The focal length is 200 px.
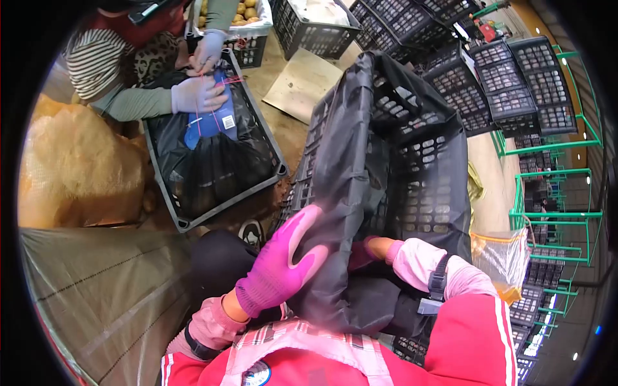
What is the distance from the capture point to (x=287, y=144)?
2.584 ft

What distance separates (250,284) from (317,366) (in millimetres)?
140

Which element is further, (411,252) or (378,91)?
(378,91)

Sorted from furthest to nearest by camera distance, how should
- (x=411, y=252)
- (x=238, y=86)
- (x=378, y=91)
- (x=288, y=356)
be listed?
(x=238, y=86) → (x=378, y=91) → (x=411, y=252) → (x=288, y=356)

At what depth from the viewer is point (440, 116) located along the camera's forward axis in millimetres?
416

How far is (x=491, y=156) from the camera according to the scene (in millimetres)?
1628

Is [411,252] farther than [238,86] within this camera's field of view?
No

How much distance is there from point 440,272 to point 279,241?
10.63 inches

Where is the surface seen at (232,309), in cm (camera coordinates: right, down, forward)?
(-12.4, 14.7, 24.1)

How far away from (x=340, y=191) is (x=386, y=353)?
24.6 cm

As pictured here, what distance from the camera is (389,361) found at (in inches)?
7.42

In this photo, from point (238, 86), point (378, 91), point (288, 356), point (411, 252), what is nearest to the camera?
point (288, 356)

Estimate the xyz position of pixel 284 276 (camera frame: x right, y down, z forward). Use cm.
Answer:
(-4.3, 8.6, 23.8)

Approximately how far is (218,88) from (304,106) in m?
0.48

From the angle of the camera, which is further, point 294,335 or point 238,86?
point 238,86

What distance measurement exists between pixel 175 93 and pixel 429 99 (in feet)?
2.00

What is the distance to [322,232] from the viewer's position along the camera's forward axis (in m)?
0.27

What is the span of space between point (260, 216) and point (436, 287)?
65.9 centimetres

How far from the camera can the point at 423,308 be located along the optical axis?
11.08 inches

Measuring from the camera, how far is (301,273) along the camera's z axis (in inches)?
9.47

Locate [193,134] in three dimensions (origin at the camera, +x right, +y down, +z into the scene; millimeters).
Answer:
(-340, -202, 434)

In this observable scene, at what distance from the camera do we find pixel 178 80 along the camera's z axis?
13.06 inches

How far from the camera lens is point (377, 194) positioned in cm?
49.6
